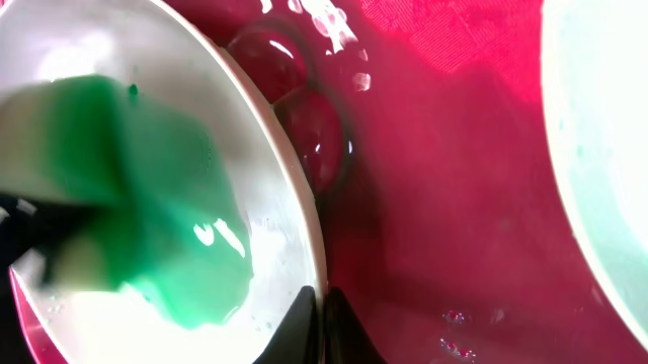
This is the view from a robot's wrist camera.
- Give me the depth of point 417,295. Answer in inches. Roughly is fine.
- About 4in from the camera.
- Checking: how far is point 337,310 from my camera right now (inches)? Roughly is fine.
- About 3in.
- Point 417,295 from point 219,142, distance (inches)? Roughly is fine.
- That's roughly 3in.
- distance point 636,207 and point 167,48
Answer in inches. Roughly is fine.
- Roughly 5in in a straight line.
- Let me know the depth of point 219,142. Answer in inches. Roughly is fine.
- About 4in from the camera.
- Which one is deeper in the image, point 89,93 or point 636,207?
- The farther one is point 89,93.
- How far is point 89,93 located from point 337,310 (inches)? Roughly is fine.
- Straight line: 5in.
